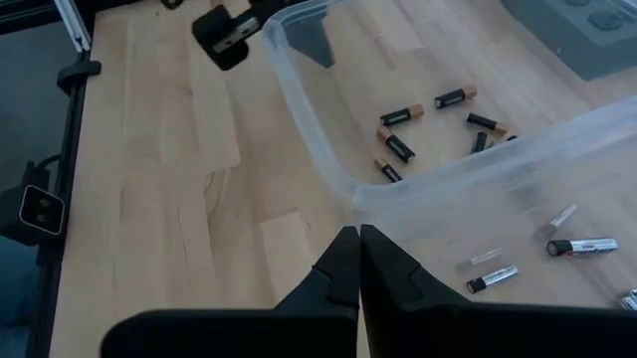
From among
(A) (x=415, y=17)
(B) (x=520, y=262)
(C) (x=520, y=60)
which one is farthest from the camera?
(A) (x=415, y=17)

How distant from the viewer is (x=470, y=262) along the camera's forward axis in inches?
11.17

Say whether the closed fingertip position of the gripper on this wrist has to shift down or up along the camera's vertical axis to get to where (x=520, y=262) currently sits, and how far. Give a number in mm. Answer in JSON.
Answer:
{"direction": "down", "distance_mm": 53}

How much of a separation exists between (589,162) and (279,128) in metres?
0.328

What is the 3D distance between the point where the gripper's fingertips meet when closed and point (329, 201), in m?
0.217

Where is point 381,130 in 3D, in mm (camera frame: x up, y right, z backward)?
(55, 67, -358)

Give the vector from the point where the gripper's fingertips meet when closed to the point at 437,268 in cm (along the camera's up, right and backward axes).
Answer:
(-5.9, 9.2, -17.4)

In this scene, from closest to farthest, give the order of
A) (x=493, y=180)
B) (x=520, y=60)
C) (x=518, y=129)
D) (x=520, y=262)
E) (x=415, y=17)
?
(x=520, y=262) < (x=493, y=180) < (x=518, y=129) < (x=520, y=60) < (x=415, y=17)

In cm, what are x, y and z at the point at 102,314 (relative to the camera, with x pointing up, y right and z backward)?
(-12.1, -19.7, -28.8)

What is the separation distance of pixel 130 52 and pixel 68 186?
0.235 metres

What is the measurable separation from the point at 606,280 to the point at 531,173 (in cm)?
11.0

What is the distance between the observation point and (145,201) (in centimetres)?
34.6

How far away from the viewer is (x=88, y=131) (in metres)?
0.407

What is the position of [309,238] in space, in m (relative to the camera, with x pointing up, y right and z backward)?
(-0.055, -0.011, -0.308)

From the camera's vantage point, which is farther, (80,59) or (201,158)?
(80,59)

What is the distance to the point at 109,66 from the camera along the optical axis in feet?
1.546

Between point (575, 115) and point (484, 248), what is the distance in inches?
7.88

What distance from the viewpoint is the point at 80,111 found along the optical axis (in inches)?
16.82

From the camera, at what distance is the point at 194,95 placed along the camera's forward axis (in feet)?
1.385

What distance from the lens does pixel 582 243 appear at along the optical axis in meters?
0.279

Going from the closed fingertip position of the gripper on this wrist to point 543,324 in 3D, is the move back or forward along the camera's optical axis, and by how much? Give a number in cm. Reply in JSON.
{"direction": "back", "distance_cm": 7.5}

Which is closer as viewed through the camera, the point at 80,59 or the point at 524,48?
the point at 524,48

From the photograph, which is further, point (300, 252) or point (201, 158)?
point (201, 158)

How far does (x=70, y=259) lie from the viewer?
319 millimetres

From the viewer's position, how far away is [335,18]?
18.97 inches

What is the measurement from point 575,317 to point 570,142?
0.386m

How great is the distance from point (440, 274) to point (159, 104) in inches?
15.30
